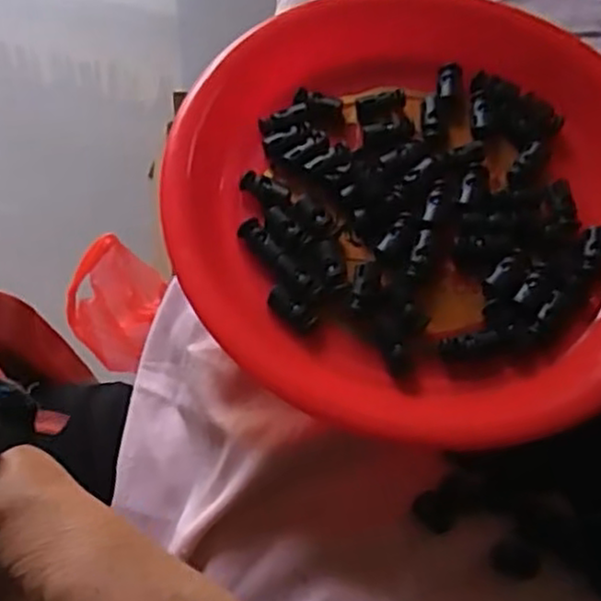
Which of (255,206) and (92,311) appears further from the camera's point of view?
(92,311)

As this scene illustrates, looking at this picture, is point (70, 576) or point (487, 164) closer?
point (70, 576)

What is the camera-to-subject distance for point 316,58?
42.3 cm

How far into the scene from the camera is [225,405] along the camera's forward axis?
0.361 m

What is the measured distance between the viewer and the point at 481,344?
359mm

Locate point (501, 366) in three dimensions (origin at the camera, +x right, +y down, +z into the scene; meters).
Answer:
(0.095, 0.032, 0.356)

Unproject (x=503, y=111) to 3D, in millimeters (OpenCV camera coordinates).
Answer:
(109, -101, 415)

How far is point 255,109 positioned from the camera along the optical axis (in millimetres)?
402

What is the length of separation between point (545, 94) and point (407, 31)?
0.083 m

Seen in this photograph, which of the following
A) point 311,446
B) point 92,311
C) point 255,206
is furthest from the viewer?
point 92,311

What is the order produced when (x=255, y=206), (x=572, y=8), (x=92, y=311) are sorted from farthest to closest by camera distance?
(x=92, y=311) → (x=572, y=8) → (x=255, y=206)

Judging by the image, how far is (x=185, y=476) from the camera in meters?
0.380

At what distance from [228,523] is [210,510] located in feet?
0.035

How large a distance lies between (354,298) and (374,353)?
28mm

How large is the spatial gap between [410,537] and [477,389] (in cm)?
7.8

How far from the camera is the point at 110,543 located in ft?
0.810

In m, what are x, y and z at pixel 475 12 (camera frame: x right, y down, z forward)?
(0.095, -0.158, 0.426)

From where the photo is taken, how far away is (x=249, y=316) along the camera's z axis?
350mm

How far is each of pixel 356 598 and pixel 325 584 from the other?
0.016m

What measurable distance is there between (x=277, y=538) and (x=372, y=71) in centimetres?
26.3

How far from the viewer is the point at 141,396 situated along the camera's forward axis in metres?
0.407

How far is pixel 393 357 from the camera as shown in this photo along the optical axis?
355mm
